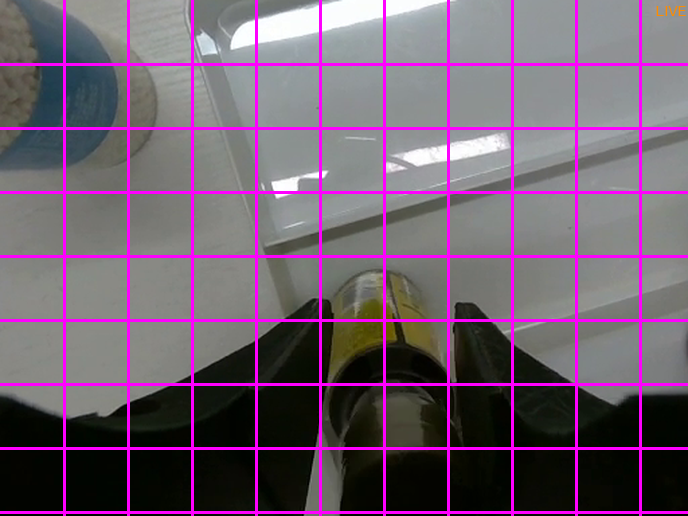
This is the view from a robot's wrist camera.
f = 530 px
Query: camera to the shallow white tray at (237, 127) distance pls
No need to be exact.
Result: 23cm
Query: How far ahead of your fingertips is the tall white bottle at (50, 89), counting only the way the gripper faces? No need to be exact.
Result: 5cm
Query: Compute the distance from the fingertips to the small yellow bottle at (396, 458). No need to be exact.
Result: 6cm
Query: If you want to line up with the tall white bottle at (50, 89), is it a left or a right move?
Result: Left
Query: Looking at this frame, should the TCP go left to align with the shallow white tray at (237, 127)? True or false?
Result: True
